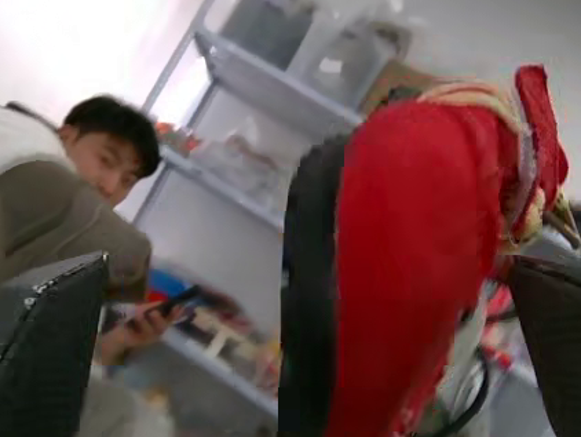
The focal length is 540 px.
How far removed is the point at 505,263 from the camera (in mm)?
108

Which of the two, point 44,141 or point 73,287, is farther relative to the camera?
point 44,141

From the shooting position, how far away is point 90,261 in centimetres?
9.4

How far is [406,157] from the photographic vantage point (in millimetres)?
93

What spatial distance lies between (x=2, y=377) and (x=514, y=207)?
9.5 centimetres

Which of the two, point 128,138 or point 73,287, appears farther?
point 128,138

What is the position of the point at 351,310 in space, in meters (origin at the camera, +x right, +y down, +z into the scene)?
(0.010, 0.015, 0.086)

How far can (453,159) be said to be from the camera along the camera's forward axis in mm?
96

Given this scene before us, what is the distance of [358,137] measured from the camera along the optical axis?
9.8 cm

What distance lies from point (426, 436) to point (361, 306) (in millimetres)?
280

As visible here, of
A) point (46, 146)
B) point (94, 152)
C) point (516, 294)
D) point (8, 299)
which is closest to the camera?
point (8, 299)

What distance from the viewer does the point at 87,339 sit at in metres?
0.090

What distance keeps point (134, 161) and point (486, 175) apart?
38.65 inches

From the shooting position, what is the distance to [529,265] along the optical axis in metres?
0.101

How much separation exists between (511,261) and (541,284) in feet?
0.040

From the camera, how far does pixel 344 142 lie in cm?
10.0

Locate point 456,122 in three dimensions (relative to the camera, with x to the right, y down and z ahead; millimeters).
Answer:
(30, -17, 101)
